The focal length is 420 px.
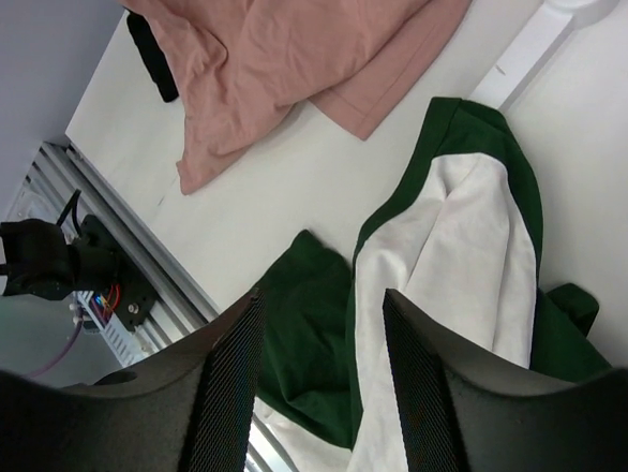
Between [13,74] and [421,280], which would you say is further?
[13,74]

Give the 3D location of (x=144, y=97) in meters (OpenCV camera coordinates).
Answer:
(-0.249, -0.204, 0.625)

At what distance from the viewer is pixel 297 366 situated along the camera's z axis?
14.53 inches

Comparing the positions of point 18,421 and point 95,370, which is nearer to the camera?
point 18,421

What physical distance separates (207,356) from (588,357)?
0.30 meters

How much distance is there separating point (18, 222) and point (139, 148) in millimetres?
190

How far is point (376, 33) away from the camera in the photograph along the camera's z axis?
42.3cm

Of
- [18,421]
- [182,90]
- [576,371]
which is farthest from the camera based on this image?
[182,90]

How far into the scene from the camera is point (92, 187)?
67.2 cm

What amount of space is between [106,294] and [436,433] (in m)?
0.61

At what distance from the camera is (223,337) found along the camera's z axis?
3.89 inches

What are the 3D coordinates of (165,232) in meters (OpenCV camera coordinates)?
(-0.199, -0.005, 0.569)

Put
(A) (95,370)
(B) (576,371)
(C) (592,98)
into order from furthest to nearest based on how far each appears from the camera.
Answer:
(A) (95,370)
(C) (592,98)
(B) (576,371)

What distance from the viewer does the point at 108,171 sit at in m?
0.65

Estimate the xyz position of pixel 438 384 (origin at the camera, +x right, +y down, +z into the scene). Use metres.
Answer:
(0.023, 0.028, 0.077)

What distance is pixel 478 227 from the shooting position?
0.32 m

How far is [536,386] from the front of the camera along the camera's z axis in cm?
6.3

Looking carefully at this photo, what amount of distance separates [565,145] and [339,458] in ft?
1.08

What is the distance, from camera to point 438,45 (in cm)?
40.4

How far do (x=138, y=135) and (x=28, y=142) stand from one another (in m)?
0.26

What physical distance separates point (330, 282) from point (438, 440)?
12.82 inches

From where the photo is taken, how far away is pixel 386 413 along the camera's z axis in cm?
30.8

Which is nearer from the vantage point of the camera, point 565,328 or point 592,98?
point 565,328
